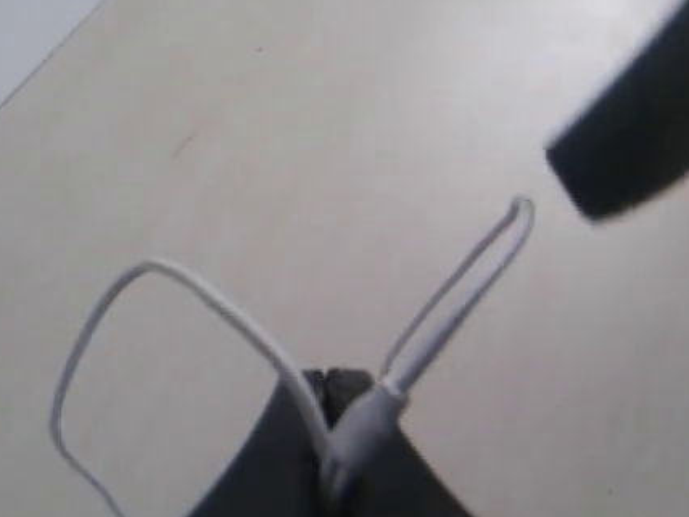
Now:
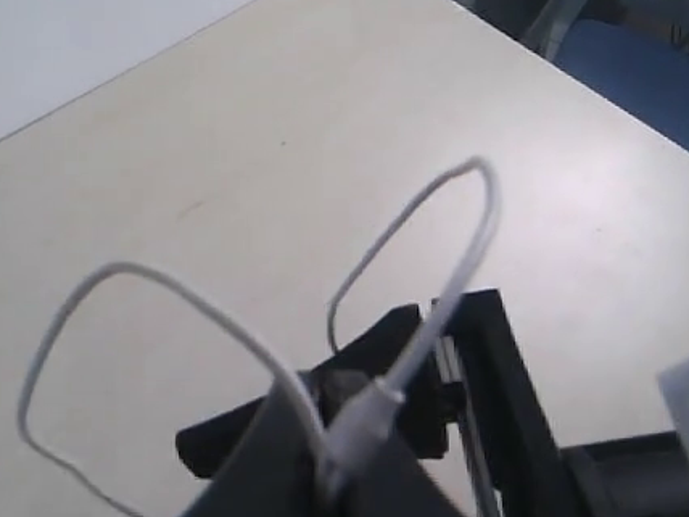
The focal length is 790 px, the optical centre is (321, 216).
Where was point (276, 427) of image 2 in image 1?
on the gripper
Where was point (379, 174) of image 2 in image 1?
[375, 50]
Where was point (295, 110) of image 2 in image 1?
[269, 10]
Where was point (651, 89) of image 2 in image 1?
out of view
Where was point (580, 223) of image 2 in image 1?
[604, 36]
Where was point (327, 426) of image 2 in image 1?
on the gripper
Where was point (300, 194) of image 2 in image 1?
[297, 95]
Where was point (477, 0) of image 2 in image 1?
out of view
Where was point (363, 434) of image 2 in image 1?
on the gripper
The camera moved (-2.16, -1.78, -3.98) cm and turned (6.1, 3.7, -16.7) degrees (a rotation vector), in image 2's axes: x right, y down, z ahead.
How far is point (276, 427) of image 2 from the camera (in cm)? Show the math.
Match in image 1: it moves with the camera, so can't triangulate
Estimated depth ≈ 9.6 cm
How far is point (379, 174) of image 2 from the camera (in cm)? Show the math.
Match in image 1: (375, 50)
Lens distortion: small
Corrected for the turn = (375, 50) rotated by (-6.1, -3.7, 16.7) degrees = (357, 150)
Disparity in y = 150 − 174 = -24 px
Pixels from centre = 150 − 216 = -66 px
Depth = (focal length × move down − pixels from centre × move ahead) / disparity = (790 × (-1.78) − (-66) × (-3.98)) / (-24) = (-1406.2 − 262.68) / (-24) = -1668.88 / (-24) = 69.5 cm
